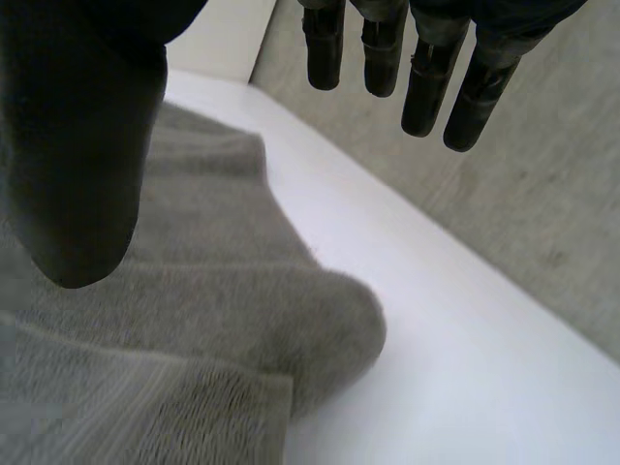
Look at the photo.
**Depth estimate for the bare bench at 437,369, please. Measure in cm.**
38.6

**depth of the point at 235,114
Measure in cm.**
74.2

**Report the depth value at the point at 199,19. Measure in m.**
0.789

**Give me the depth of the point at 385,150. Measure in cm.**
74.5

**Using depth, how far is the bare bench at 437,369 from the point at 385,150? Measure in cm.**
46.6

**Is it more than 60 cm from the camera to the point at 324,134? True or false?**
true

